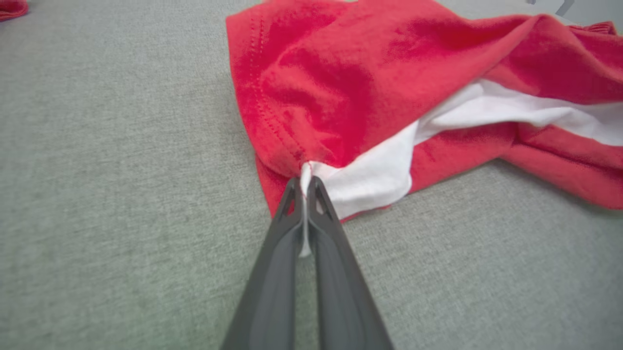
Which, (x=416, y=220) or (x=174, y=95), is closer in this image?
(x=416, y=220)

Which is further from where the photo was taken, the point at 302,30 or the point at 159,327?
the point at 302,30

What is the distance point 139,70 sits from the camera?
0.151 metres

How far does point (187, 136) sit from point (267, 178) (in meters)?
0.052

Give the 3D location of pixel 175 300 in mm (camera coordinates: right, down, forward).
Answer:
(-50, 49, 89)

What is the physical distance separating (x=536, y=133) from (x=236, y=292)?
17.5 centimetres

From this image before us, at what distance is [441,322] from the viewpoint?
0.099 m

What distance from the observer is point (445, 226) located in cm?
12.0

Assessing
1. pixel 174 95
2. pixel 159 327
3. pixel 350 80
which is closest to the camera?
pixel 159 327

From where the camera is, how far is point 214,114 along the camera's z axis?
0.136 meters

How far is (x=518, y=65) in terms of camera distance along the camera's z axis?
0.127m

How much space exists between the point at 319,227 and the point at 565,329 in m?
0.132

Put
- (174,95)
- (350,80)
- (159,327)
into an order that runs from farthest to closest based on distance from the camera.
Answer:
1. (174,95)
2. (350,80)
3. (159,327)

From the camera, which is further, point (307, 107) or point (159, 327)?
point (307, 107)

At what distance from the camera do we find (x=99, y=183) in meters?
0.107

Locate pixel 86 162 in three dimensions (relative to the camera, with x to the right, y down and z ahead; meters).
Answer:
(-0.107, -0.004, 0.112)

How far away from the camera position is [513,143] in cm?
13.6

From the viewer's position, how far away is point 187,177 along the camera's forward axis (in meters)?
0.114

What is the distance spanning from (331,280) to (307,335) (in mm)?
44

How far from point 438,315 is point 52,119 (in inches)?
8.50

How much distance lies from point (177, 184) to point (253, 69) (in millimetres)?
69

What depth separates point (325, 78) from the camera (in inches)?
4.55

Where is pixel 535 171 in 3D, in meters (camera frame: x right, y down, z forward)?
(0.132, 0.001, 0.134)
